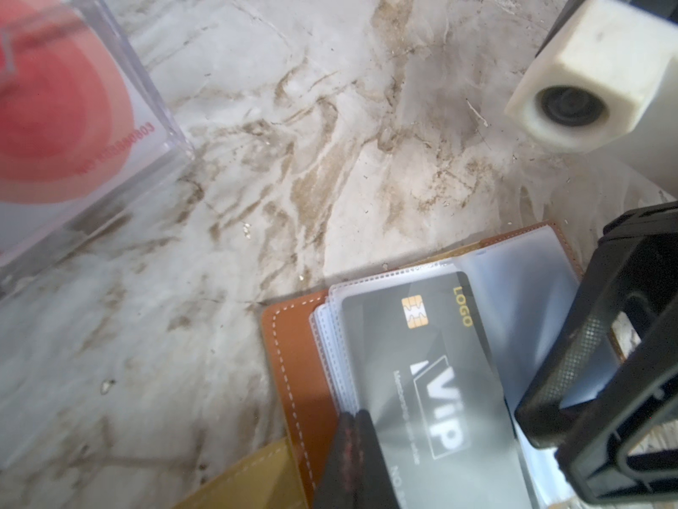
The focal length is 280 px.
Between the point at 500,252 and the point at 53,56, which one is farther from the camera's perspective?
the point at 500,252

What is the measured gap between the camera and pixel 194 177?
11.8cm

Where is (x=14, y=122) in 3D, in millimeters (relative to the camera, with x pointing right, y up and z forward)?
(-86, 33, 83)

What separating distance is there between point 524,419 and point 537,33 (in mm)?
242

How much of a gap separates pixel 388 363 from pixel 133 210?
106 millimetres

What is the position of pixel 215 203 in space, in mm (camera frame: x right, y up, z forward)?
(-48, 18, 117)

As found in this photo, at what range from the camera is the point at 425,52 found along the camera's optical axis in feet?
0.56

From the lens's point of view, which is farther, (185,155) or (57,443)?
(185,155)

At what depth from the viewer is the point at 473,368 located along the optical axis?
0.10 metres

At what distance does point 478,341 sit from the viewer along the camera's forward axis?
108mm

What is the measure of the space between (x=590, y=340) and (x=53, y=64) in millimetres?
185

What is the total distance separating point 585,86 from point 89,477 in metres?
0.17

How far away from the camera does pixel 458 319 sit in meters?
0.11

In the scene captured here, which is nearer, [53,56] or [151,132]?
[53,56]

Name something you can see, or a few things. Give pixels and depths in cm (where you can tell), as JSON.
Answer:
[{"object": "clear sleeve", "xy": [520, 317]}, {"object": "grey Vip card", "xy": [431, 374], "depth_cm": 10.1}, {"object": "card holder", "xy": [296, 353], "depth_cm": 10.0}]

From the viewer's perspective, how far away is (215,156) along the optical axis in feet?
0.40

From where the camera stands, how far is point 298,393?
96mm

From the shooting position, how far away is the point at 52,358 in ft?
0.30
